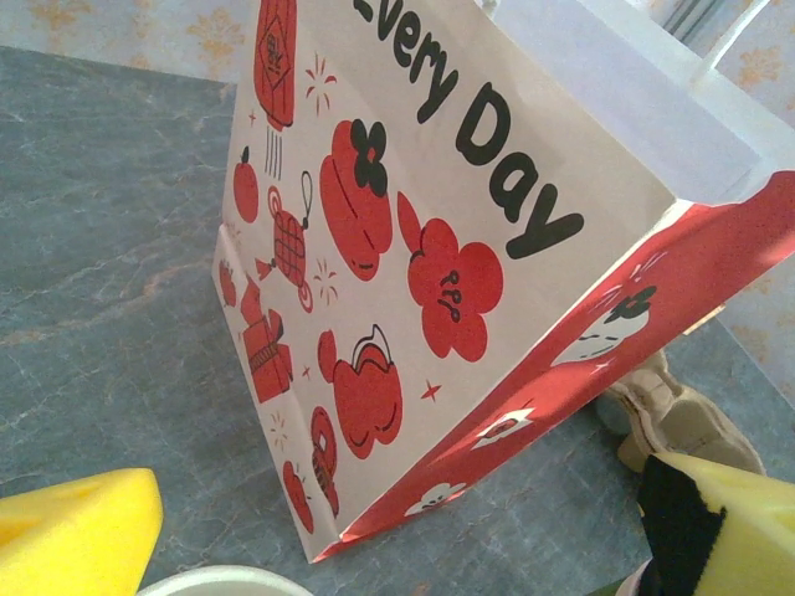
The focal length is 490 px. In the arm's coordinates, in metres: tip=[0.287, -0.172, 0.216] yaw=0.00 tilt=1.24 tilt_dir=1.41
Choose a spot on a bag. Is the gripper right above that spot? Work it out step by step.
Bag: at (473, 224)
Where the gripper would land: (290, 578)
Error right in the image ≈ 0.011 m
Error up in the image ≈ 0.058 m
Image right, in the arm's axes = (cos(yaw), sin(yaw)) = (cos(0.00), sin(0.00)) = (1.000, 0.000)
Image up, in the arm's axes = (-sin(yaw), cos(yaw)) = (0.000, 1.000)
Move = error right × image right + error up × image up = 0.011 × (1.000, 0.000) + 0.058 × (0.000, 1.000) = (0.011, 0.058) m
Goal = tip + move = (0.287, -0.172) + (0.011, 0.058) = (0.298, -0.114) m
Distance to move = √(0.011² + 0.058²) = 0.059 m
Lined up (within 0.02 m)? 0.059 ≥ 0.02, so no
